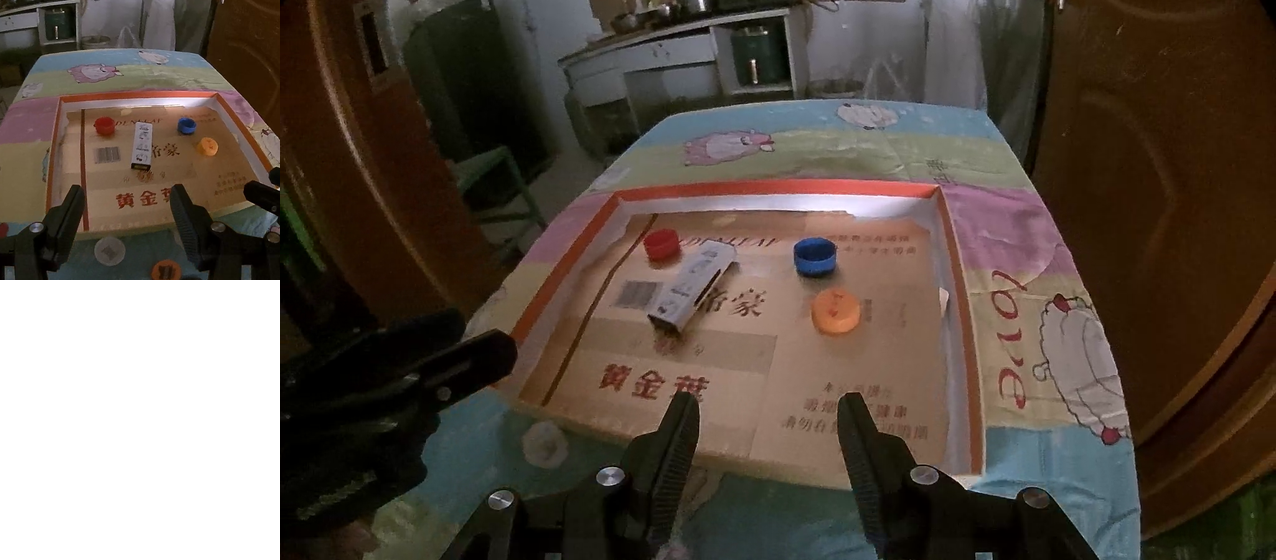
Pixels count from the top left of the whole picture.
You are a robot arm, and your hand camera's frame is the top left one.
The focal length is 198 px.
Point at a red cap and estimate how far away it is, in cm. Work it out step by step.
Pixel: (104, 125)
Endpoints: (94, 126), (115, 126)
Size in the image = 115 − 94 = 21 px
Real size ≈ 3.2 cm
Distance from the camera = focal length × real size / size in the image = 198 × 3.2 / 21 = 30.2 cm
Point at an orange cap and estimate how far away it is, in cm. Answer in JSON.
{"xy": [207, 146], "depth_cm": 27.3}
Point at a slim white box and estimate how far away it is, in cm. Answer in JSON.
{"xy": [141, 150], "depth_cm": 25.9}
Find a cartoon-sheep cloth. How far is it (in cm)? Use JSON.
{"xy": [98, 73], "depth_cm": 45.0}
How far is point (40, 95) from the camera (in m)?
0.373
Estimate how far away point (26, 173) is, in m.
0.235
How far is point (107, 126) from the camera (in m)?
0.291
